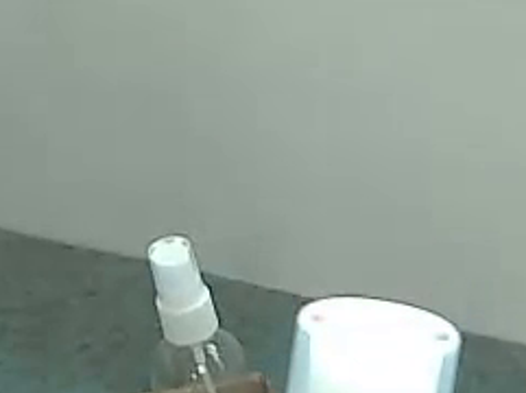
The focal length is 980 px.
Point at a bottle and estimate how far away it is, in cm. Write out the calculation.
Location: (199, 378)
Opposite edges: (151, 374), (245, 356)
Span in pixels = sqrt((245 - 151)^2 + (374 - 356)^2) = 96 px
Actual span ≈ 4.0 cm
Depth = focal length * actual span / span in pixels = 980 * 4.0 / 96 = 40.8 cm
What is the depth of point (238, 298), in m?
0.613
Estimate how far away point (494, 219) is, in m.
0.524
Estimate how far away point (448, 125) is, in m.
0.505
